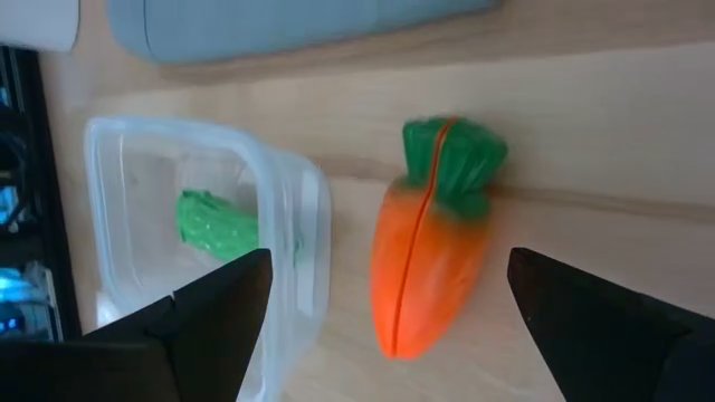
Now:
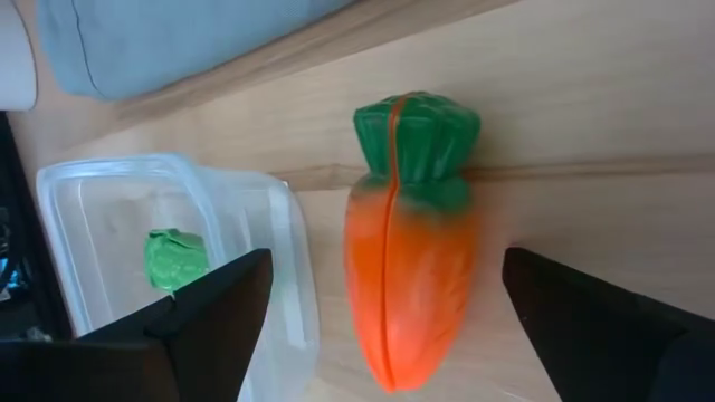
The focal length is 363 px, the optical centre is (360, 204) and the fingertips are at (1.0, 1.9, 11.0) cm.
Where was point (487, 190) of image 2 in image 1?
[503, 205]
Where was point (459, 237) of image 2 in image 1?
[474, 241]
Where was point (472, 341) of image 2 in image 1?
[467, 327]
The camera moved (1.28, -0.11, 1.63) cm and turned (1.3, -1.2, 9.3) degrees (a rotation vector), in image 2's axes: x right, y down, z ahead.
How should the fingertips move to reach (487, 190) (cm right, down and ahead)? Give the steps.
Match in image 1: (503, 205)
Lens distortion: small
With the camera's turn undone = (503, 205) rotated by (-1.3, 1.2, -9.3) degrees = (511, 189)
Parallax in x = 511 - 487 = 24 px
Pixels from centre = 511 - 360 = 151 px
Depth = (focal length × move right - pixels from centre × move ahead) / parallax = (363 × 1.28 - 151 × 1.63) / 24 = (464.64 - 246.13) / 24 = 218.51 / 24 = 9.1 cm
Right of the camera = (x - centre x) × depth / focal length = (487 - 360) × 9.1 / 363 = 3.2 cm
Down from the camera = (y - centre y) × depth / focal length = (190 - 204) × 9.1 / 363 = -0.4 cm
Offset = (right, down, depth) - fingertips = (3.2, -0.4, 9.1) - (1.0, 1.9, 11.0) = (2.2, -2.3, -1.9) cm
Between the fingers? no
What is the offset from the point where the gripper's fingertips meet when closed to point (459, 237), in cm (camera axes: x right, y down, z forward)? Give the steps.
Match in image 1: (474, 241)
Lens distortion: small
With the camera's turn undone = (474, 241) rotated by (-1.3, 1.2, -9.3) degrees = (488, 230)
Parallax in x = 488 - 459 = 29 px
Pixels from centre = 488 - 360 = 128 px
Depth = (focal length × move right - pixels from centre × move ahead) / parallax = (363 × 1.28 - 128 × 1.63) / 29 = (464.64 - 208.64) / 29 = 256 / 29 = 8.8 cm
Right of the camera = (x - centre x) × depth / focal length = (459 - 360) × 8.8 / 363 = 2.4 cm
Down from the camera = (y - centre y) × depth / focal length = (237 - 204) × 8.8 / 363 = 0.8 cm
Offset = (right, down, depth) - fingertips = (2.4, 0.8, 8.8) - (1.0, 1.9, 11.0) = (1.4, -1.1, -2.2) cm
Between the fingers? maybe
